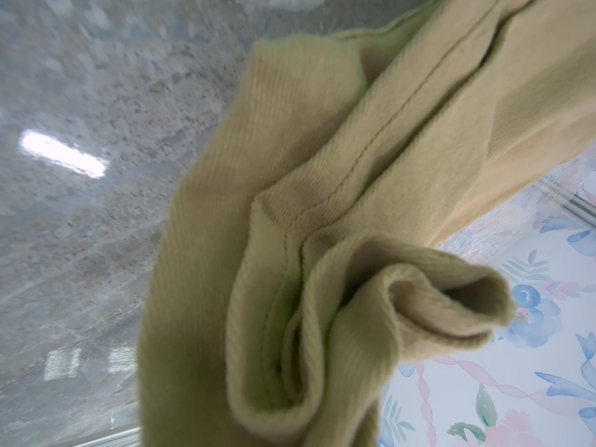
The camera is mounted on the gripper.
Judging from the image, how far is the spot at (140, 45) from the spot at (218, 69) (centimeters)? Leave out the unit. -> 2
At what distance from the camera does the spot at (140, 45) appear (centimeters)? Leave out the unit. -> 8
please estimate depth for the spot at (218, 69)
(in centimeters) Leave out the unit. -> 9
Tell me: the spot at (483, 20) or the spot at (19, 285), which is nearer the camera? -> spot at (483, 20)
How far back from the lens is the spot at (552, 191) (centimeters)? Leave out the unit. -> 46
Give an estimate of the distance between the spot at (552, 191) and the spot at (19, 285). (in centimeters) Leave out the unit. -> 70
